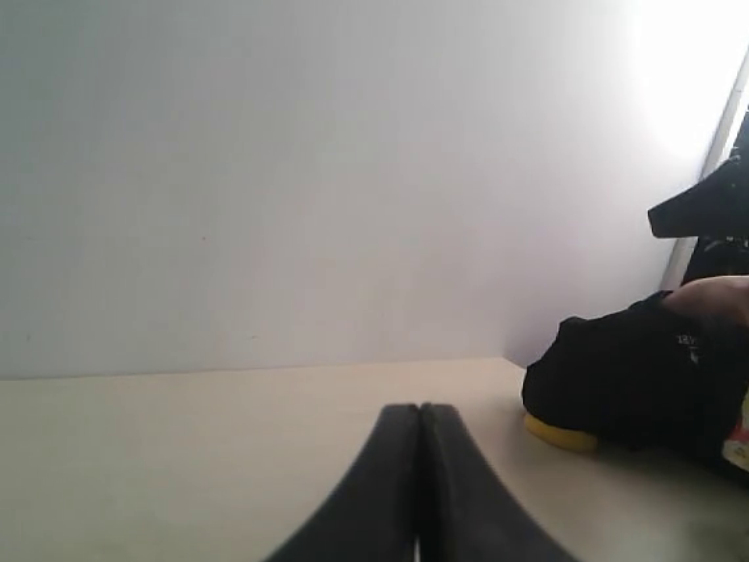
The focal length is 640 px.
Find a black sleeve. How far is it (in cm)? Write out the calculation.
Location: (620, 378)
Edge pixels: (609, 440), (617, 313)
Size in the image = sqrt((617 - 609)**2 + (440 - 313)**2) = 127 px
Physical size ~ 15.5 cm
Depth = focal length * physical size / size in the image = 640 * 15.5 / 127 = 78.1 cm
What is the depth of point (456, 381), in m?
0.977
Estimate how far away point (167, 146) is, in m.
0.677
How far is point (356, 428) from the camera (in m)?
0.737
